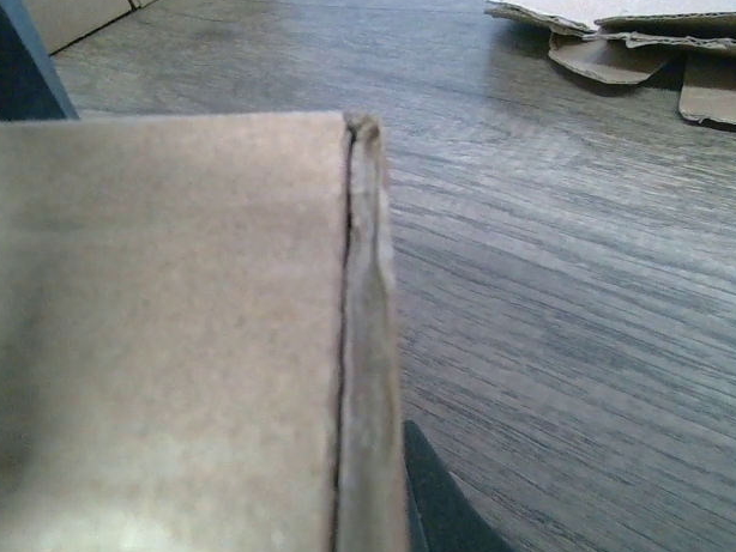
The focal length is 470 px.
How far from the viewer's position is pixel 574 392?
0.123 metres

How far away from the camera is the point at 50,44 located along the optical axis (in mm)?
350

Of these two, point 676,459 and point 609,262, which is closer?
point 676,459

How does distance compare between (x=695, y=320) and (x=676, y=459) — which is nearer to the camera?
(x=676, y=459)

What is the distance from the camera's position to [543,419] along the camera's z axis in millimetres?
120

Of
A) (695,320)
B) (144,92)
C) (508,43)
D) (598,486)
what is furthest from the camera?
(144,92)

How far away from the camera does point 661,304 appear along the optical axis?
0.440ft

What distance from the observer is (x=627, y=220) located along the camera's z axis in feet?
0.509

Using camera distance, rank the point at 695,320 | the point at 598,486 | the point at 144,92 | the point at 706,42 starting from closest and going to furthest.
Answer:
the point at 598,486 < the point at 695,320 < the point at 706,42 < the point at 144,92

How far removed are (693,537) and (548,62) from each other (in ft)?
0.662

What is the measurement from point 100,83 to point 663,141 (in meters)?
0.326

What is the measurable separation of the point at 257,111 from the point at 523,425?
201 millimetres

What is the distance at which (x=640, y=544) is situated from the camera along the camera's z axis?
0.327 feet

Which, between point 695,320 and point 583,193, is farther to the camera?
point 583,193

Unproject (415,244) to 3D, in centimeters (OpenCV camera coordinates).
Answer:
(1.7, -1.1, 16.6)

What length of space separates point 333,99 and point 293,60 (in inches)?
2.30

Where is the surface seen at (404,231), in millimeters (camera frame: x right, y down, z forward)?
(13, -16, 170)

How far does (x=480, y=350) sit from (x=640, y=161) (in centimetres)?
10.0

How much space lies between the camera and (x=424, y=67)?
241mm

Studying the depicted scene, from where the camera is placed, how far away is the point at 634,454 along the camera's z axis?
0.111 meters

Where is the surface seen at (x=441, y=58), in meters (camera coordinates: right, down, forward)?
(0.039, -0.114, 0.245)

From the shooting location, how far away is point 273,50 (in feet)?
0.941
